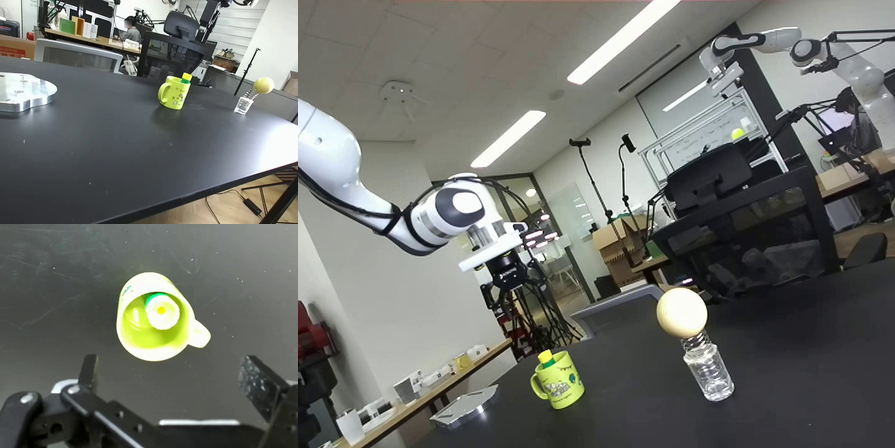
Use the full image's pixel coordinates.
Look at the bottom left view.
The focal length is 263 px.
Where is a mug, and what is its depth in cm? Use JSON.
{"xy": [154, 353], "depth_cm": 30.1}
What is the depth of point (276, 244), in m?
0.34
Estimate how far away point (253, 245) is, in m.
0.34
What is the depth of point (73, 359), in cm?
41.8
